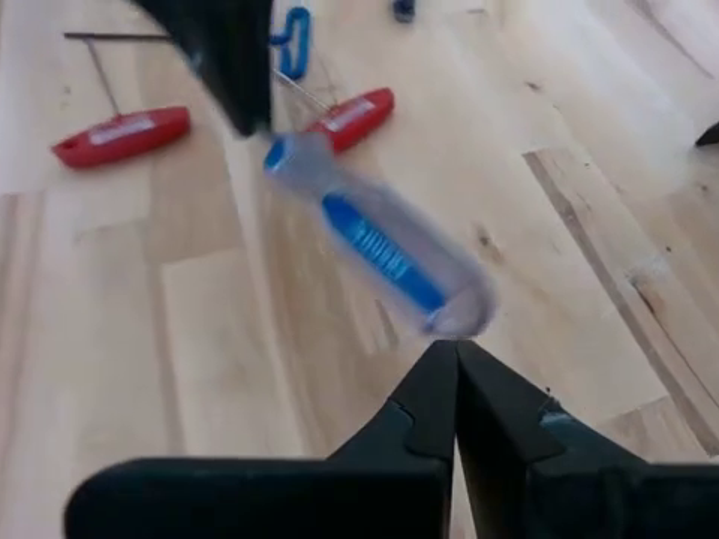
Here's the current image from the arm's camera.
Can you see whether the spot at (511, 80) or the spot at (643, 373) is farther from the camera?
spot at (511, 80)
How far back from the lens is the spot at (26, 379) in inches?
9.3
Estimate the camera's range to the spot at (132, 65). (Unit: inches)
13.8
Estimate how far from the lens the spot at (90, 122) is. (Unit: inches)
12.7
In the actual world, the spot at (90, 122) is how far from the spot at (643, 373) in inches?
14.0
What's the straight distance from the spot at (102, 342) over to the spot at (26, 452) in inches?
2.1
